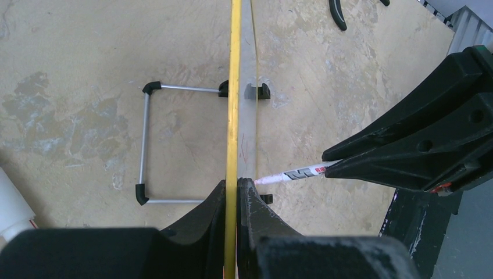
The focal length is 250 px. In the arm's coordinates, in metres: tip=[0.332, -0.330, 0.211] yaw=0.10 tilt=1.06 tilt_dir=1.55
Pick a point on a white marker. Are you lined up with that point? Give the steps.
White marker: at (312, 171)
Going straight down, the gripper lands at: (211, 187)
Gap right in the picture ≈ 0.082 m
Gap up in the picture ≈ 0.014 m
Picture right, in the arm's axes = (cos(yaw), sin(yaw)) = (cos(0.10), sin(0.10)) = (0.995, 0.100)
Picture up, in the arm's axes = (-sin(yaw), cos(yaw)) = (-0.100, 0.995)
Move = gap right × picture right + gap up × picture up = 0.082 × (0.995, 0.100) + 0.014 × (-0.100, 0.995) = (0.080, 0.022) m
Target = tip + move = (0.332, -0.330) + (0.080, 0.022) = (0.412, -0.308) m
Distance to move = √(0.080² + 0.022²) = 0.083 m
Lined up (within 0.02 m)? 0.083 ≥ 0.02, so no
